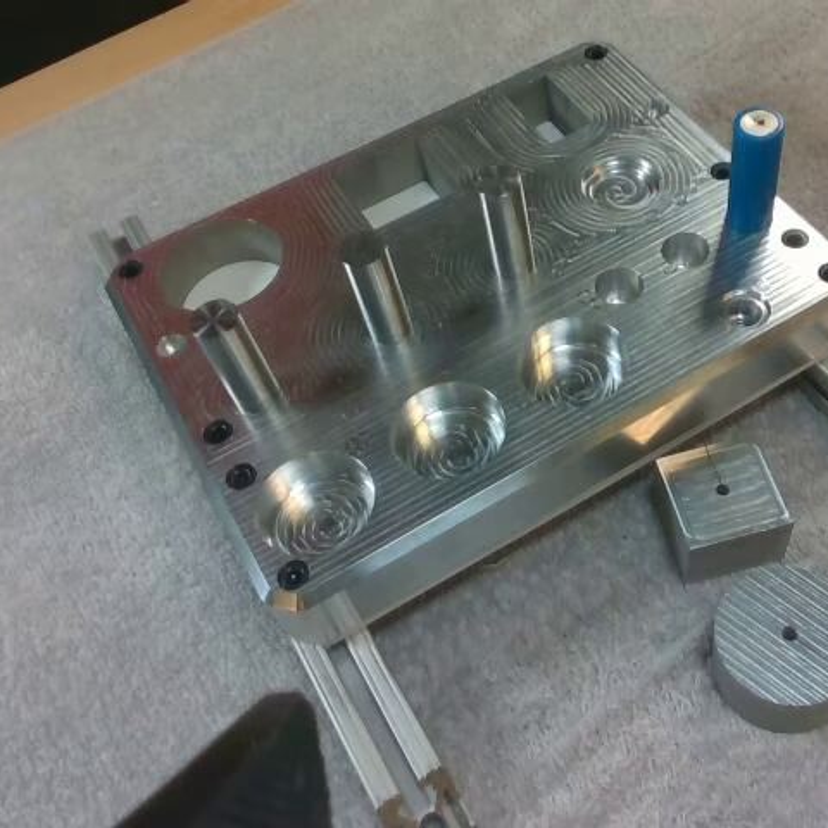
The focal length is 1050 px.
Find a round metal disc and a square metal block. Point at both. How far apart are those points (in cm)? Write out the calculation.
Round metal disc: at (789, 633), depth: about 35.1 cm
Square metal block: at (728, 518), depth: about 37.4 cm
Gap across the image: about 4.0 cm
Depth gap = 37.4 - 35.1 = 2.3 cm
Total distance = sqrt(gap across the image^2 + depth gap^2) = sqrt(4.0^2 + 2.3^2) = 4.6 cm
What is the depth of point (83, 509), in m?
0.432
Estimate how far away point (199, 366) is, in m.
0.394
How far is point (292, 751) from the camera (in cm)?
9.2
